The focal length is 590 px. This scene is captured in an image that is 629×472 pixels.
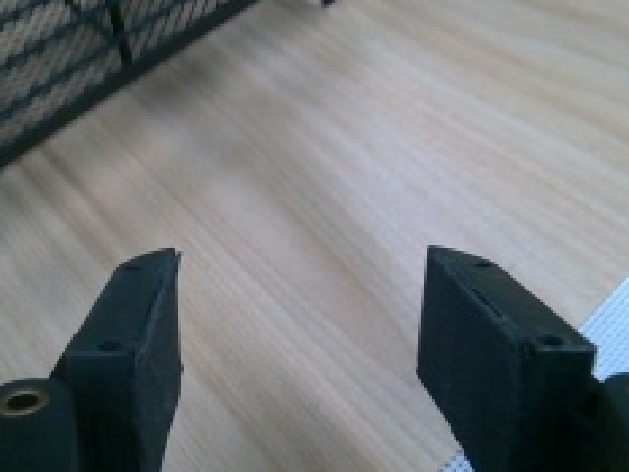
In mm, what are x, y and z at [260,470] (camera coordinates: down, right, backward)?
(51, -12, -124)

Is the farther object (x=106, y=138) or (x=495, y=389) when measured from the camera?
(x=106, y=138)

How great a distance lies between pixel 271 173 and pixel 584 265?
0.09 meters

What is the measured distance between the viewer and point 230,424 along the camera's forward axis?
12.9cm

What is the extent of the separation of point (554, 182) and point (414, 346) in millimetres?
66

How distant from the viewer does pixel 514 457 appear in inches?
2.94

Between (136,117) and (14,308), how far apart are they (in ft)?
0.23

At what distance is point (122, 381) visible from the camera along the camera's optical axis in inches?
2.63

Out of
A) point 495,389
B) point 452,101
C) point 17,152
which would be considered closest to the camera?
point 495,389

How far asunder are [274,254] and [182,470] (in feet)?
0.19

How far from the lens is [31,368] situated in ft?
0.44

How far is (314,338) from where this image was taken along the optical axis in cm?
14.1

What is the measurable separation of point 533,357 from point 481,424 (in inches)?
0.62

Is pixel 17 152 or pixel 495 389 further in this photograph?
pixel 17 152

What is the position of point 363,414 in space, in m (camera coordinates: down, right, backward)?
(0.040, 0.011, -0.132)

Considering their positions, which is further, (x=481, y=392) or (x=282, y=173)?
(x=282, y=173)

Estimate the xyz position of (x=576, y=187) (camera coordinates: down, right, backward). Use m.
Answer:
(-0.013, 0.072, -0.170)

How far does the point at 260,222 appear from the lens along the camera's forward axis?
0.521 feet

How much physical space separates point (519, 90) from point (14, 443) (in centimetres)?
17.7

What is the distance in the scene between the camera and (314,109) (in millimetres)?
183

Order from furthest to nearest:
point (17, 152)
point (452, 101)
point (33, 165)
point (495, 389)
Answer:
1. point (452, 101)
2. point (33, 165)
3. point (17, 152)
4. point (495, 389)

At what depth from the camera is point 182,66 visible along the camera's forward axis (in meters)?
0.19

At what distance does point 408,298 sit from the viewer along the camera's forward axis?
0.15m
